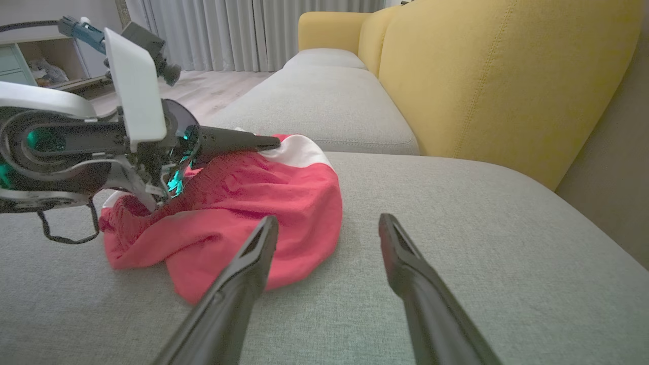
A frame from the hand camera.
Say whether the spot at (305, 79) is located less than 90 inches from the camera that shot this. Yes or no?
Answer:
Yes
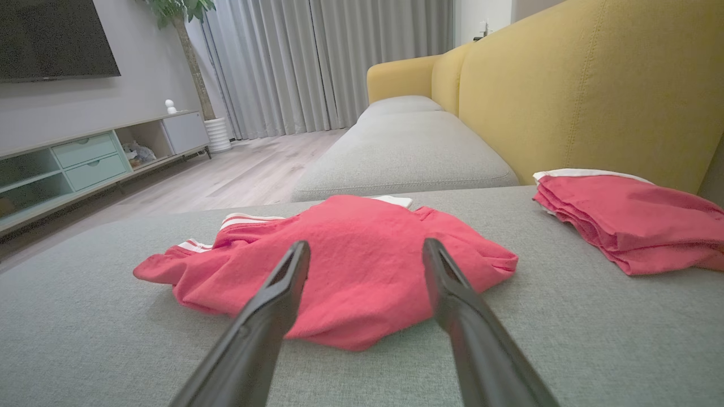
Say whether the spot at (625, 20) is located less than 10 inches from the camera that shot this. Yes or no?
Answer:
No
